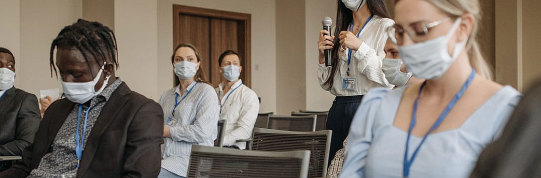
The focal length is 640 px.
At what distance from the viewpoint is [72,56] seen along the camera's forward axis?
2.58 metres

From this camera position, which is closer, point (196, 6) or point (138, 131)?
point (138, 131)

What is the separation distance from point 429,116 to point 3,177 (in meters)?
1.93

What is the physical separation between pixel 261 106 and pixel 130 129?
753 cm

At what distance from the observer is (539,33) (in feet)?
30.6

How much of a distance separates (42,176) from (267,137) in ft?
3.60

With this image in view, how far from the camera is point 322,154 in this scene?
2.95 metres

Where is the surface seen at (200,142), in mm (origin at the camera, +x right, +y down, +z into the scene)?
(-438, 333, 4026)

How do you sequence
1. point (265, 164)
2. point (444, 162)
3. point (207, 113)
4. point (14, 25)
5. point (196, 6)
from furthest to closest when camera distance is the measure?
point (196, 6), point (14, 25), point (207, 113), point (265, 164), point (444, 162)

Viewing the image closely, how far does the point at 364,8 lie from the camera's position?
3.16 m

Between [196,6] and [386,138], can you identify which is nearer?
[386,138]

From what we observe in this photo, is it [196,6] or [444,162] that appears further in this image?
[196,6]

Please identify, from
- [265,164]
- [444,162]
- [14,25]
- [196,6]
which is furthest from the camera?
[196,6]

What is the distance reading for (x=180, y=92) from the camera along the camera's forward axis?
455 centimetres

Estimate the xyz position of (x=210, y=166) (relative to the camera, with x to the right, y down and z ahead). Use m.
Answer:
(-0.21, 0.28, 2.31)

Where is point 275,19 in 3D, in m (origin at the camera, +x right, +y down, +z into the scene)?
(0.08, -1.10, 10.10)

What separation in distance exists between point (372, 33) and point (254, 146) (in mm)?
809

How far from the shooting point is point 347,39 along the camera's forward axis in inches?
114

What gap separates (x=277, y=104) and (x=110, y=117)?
7.68m

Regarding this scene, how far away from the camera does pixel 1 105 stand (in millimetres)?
4369

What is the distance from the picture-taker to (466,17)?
1564 mm

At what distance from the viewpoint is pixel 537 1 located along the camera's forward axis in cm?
935

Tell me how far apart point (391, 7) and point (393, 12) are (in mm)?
181
